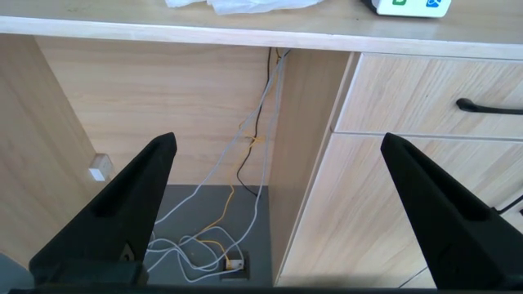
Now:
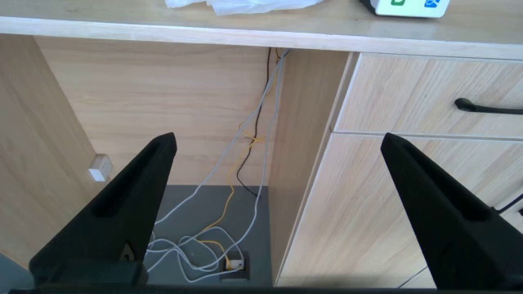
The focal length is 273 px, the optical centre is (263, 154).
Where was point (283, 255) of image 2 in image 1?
[284, 255]
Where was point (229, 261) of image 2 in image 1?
[229, 261]
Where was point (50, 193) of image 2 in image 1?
[50, 193]
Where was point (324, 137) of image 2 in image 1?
[325, 137]
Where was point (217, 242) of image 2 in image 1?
[217, 242]
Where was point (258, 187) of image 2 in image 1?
[258, 187]
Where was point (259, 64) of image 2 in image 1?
[259, 63]
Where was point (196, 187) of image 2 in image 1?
[196, 187]
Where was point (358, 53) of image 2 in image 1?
[359, 53]
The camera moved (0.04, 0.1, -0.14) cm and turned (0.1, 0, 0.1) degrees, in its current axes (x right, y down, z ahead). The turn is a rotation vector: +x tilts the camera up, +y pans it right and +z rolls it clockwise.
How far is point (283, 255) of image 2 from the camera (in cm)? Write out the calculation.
Match in image 1: (284, 255)
Lens distortion: small
With the camera's turn undone = (284, 255) rotated by (-0.1, 0, -0.1) degrees = (284, 256)
Parallax in x = 284 - 283 = 1 px, too small to triangulate
Estimated depth ~ 78.5 cm
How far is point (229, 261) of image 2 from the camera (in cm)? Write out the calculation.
Match in image 1: (229, 261)
Lens distortion: small
With the camera's turn undone = (229, 261) rotated by (-0.1, 0, -0.1) degrees = (229, 262)
Parallax in y = 262 - 261 = 1 px, too small to triangulate
Estimated depth ~ 111.6 cm
